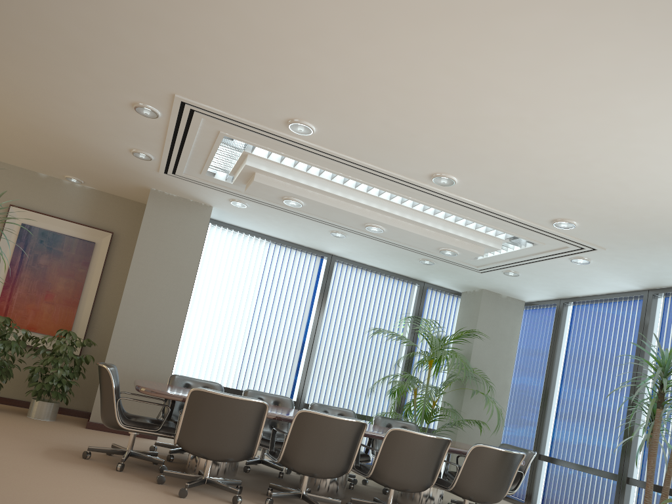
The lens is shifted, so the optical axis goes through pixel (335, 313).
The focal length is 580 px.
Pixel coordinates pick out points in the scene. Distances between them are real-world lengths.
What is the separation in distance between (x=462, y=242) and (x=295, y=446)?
9.90ft

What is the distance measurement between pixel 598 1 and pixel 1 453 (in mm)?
5097

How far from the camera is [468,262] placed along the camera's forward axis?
7569 mm

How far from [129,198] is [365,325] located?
3908mm

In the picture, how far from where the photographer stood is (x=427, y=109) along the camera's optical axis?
13.0ft

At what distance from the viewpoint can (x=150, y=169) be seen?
6.54m

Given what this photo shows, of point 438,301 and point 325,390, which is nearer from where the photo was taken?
point 325,390

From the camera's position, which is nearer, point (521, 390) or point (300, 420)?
point (300, 420)

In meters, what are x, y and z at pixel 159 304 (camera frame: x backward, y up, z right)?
(-7.23, 0.11, -2.21)

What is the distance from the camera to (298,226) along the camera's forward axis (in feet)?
25.0

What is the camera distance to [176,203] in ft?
24.2

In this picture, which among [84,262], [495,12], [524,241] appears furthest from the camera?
[84,262]

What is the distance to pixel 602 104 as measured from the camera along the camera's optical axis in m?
3.46

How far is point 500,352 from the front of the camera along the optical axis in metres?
8.95

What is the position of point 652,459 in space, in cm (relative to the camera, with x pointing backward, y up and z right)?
(-556, -140, 304)

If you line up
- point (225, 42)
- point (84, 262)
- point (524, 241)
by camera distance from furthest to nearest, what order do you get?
point (84, 262) → point (524, 241) → point (225, 42)

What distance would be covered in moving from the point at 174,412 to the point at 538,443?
5.05 m

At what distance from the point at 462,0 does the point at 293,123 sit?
195cm

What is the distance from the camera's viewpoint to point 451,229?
6192mm

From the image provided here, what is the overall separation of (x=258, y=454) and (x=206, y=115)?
4671 mm

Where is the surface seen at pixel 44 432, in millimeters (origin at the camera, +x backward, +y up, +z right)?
(-6013, -1239, -3024)

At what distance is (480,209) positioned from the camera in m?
5.56
